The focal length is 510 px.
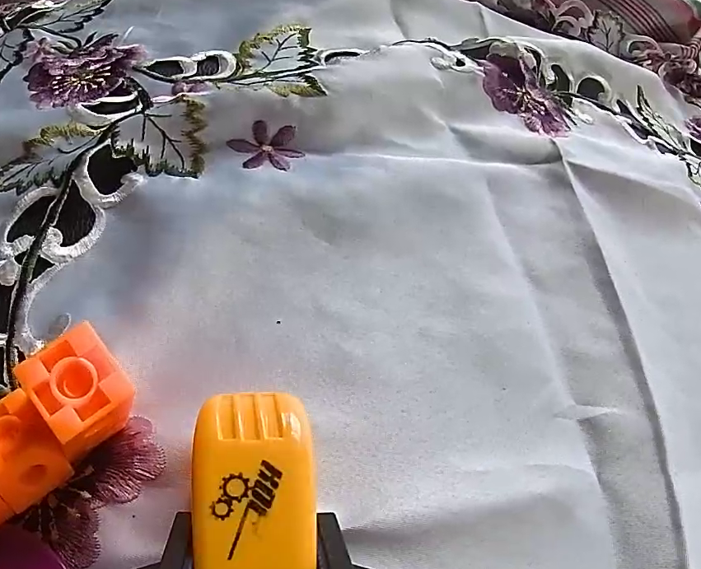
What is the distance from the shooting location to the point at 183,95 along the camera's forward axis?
0.208m

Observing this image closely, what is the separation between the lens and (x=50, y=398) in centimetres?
8.9

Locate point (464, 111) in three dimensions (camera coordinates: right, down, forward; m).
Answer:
(0.059, -0.087, 0.240)

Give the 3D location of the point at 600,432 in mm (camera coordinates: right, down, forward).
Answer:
(88, 45, 154)

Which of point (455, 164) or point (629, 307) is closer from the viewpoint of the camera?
point (629, 307)

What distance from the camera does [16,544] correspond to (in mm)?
97

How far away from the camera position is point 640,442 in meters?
0.154

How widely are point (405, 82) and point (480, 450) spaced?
168 mm

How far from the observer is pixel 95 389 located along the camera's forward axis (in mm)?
93

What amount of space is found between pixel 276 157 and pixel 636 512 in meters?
0.184

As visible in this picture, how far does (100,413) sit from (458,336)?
0.113 metres

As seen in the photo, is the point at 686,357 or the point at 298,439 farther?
the point at 686,357

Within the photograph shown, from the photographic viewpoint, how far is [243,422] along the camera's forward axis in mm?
104

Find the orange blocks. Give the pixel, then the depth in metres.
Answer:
(17, 443), 0.094 metres

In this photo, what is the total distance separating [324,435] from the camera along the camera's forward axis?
0.444 feet

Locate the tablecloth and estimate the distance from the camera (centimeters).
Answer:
(471,278), 17.9 centimeters

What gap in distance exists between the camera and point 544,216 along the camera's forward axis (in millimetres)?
207

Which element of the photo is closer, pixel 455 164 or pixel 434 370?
pixel 434 370

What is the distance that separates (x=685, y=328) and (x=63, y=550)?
0.821 feet
